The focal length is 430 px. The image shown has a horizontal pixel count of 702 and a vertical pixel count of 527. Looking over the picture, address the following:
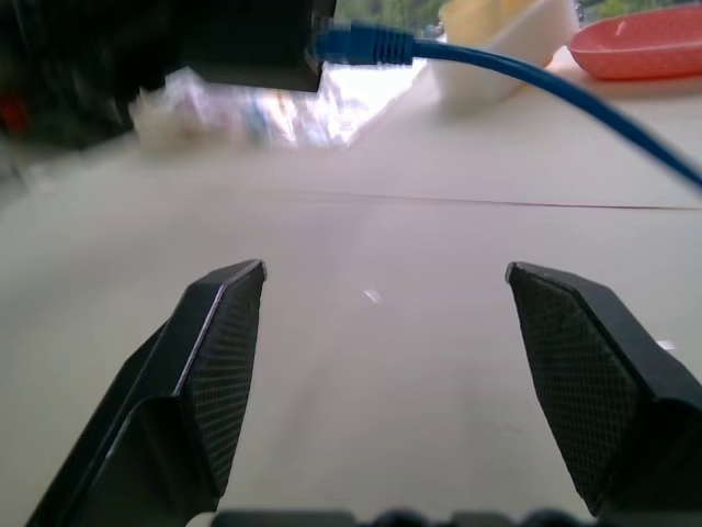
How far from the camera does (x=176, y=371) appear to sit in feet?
0.20

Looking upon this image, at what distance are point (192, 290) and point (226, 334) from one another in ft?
0.04

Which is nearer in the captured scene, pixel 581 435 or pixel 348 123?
pixel 581 435

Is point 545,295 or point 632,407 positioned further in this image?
point 545,295

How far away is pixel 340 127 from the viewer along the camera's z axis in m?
0.51

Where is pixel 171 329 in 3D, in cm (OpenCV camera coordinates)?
(-2.8, 1.0, 6.8)

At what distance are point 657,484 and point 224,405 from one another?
0.07m

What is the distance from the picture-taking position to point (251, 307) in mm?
89

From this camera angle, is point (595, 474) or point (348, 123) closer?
point (595, 474)

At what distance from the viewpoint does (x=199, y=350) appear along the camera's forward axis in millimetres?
64

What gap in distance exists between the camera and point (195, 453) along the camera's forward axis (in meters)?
0.06

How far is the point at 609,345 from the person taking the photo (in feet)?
0.21

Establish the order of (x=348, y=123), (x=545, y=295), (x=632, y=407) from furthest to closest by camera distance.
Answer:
(x=348, y=123), (x=545, y=295), (x=632, y=407)

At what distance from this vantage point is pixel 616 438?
0.203ft

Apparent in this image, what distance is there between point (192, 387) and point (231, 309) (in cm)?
1.9

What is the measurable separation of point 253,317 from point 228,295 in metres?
0.01

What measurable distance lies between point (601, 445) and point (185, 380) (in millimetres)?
62

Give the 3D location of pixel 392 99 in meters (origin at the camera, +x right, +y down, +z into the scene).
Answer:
(0.057, -0.208, 0.544)

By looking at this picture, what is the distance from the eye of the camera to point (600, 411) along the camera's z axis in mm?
65

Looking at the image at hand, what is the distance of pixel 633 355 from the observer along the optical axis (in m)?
0.06

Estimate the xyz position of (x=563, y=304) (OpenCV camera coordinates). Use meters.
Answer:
(0.039, 0.007, 0.077)

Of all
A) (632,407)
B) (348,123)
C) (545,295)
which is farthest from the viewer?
(348,123)

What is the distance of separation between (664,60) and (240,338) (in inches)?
18.33
